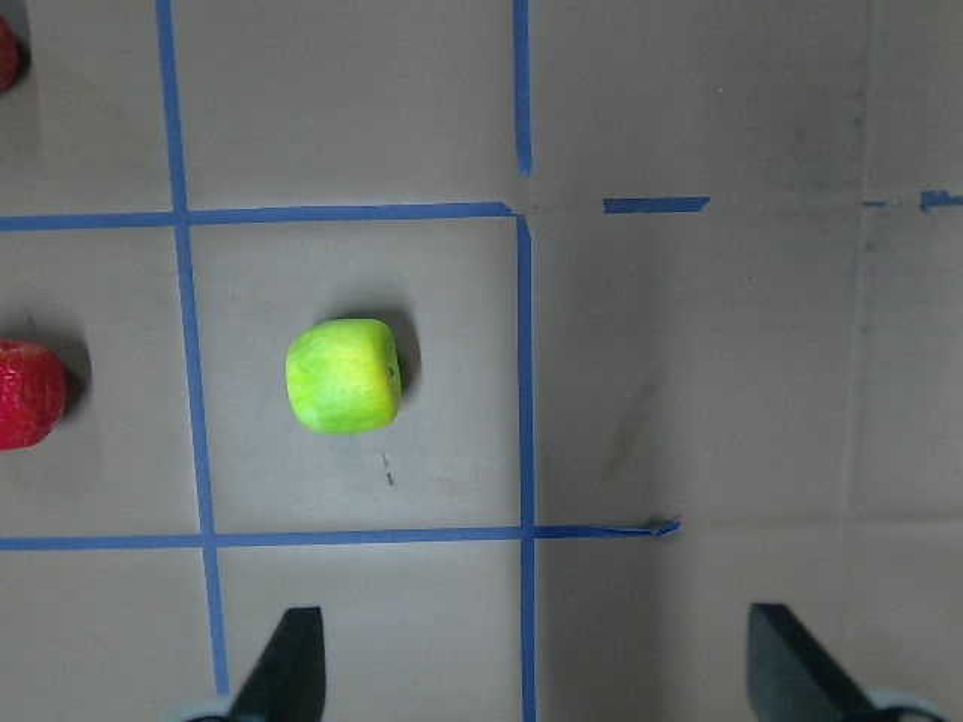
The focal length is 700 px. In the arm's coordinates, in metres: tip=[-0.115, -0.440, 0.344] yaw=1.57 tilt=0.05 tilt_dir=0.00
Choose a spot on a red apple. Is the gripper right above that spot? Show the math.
Red apple: pixel (32, 372)
Going straight down, the gripper lands at: (502, 369)
Gap right in the picture ≈ -0.312 m
Gap up in the picture ≈ 0.008 m
Picture right, in the arm's axes = (cos(yaw), sin(yaw)) = (cos(1.57), sin(1.57)) = (0.001, 1.000)
Picture up, in the arm's axes = (-sin(yaw), cos(yaw)) = (-1.000, 0.001)
Move = gap right · picture right + gap up · picture up = -0.312 · (0.001, 1.000) + 0.008 · (-1.000, 0.001) = (-0.008, -0.312) m
Goal = tip + move = (-0.115, -0.440) + (-0.008, -0.312) = (-0.123, -0.752) m
Distance to move = √((-0.008)² + (-0.312)²) = 0.312 m
Lined up (within 0.02 m)? 0.312 ≥ 0.02, so no
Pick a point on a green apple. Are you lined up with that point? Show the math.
Green apple: pixel (342, 361)
Going straight down, the gripper lands at: (502, 369)
Gap right in the picture ≈ -0.102 m
Gap up in the picture ≈ 0.017 m
Picture right, in the arm's axes = (cos(yaw), sin(yaw)) = (cos(1.57), sin(1.57)) = (0.001, 1.000)
Picture up, in the arm's axes = (-sin(yaw), cos(yaw)) = (-1.000, 0.001)
Move = gap right · picture right + gap up · picture up = -0.102 · (0.001, 1.000) + 0.017 · (-1.000, 0.001) = (-0.017, -0.102) m
Goal = tip + move = (-0.115, -0.440) + (-0.017, -0.102) = (-0.132, -0.542) m
Distance to move = √((-0.017)² + (-0.102)²) = 0.103 m
Lined up (within 0.02 m)? 0.103 ≥ 0.02, so no
